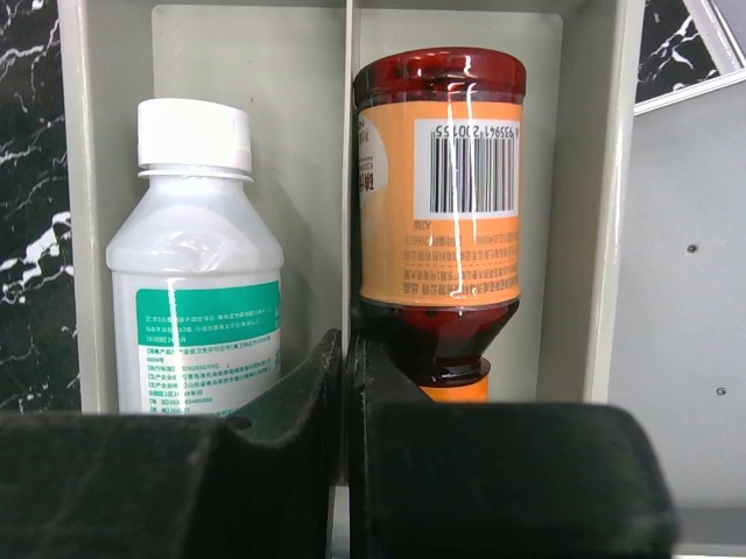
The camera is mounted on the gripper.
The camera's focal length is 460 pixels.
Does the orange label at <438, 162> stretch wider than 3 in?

Nope

